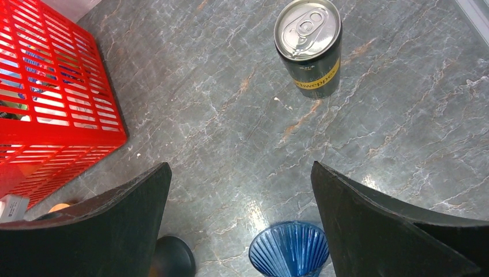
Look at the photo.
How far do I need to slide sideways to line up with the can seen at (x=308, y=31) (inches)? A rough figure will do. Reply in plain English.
That's 2 inches to the right.
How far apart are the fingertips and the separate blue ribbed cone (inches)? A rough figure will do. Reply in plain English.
roughly 8 inches
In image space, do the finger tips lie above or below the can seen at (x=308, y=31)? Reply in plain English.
In the 2D image, the finger tips are below the can seen at (x=308, y=31).
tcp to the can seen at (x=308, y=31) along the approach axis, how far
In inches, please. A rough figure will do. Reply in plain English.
4 inches more.
